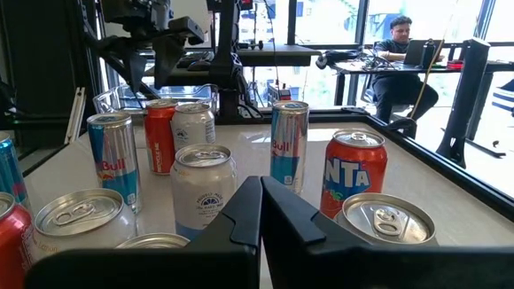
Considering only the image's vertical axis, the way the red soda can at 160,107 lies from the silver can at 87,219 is up.
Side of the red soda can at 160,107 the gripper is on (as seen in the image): right
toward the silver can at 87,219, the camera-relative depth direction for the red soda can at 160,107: closer
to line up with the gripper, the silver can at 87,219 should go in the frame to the right.
